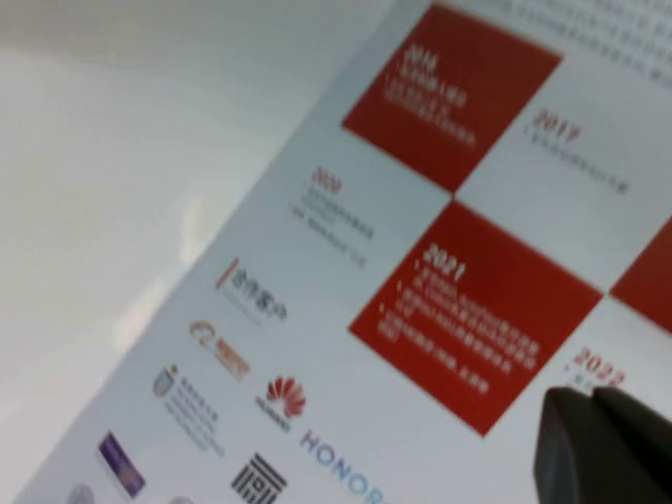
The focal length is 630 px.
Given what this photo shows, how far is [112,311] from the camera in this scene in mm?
235

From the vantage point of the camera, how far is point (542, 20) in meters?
0.186

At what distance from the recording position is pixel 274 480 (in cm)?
18.6

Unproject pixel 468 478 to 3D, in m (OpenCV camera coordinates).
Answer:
(0.034, 0.055, 0.164)

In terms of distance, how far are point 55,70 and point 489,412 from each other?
22.7 cm

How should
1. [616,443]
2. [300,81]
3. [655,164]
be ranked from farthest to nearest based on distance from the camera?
[300,81] > [655,164] > [616,443]

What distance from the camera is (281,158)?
0.217 m

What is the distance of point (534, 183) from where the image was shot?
0.568ft

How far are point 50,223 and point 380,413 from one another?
0.525 feet

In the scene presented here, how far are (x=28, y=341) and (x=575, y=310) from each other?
199 millimetres

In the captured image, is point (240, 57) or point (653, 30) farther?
point (240, 57)

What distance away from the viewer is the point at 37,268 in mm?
254

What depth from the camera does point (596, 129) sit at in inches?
6.73

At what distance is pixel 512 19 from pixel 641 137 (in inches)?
2.08

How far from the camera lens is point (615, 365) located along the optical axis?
15.7 cm

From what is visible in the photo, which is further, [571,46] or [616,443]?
[571,46]

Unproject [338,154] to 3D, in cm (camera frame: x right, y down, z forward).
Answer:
(0.1, -3.6, 20.5)

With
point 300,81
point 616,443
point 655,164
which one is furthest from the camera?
point 300,81

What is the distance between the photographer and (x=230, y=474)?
0.634 ft

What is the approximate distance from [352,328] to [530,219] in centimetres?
5.8

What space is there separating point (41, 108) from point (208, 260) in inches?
4.49

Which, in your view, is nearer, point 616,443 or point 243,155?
point 616,443

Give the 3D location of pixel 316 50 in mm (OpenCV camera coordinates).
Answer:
(-6, -75, 223)
